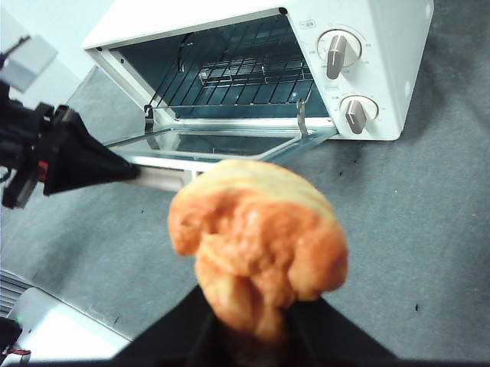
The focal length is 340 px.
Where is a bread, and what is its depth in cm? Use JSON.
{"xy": [262, 233], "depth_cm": 7.9}
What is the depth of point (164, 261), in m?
0.457
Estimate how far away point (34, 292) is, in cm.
54.2
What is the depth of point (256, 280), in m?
0.081
